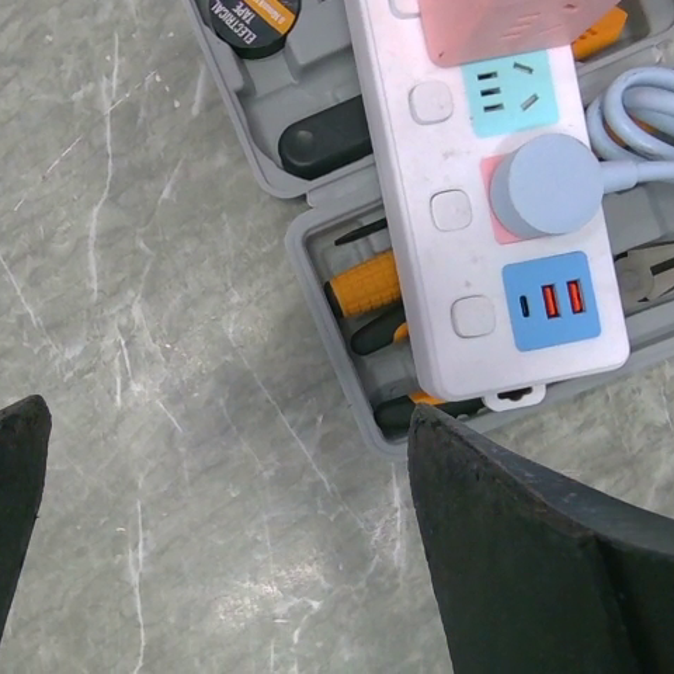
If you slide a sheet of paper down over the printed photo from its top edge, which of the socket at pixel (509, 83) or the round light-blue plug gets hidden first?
The socket.
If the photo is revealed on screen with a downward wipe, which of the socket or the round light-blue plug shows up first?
The socket.
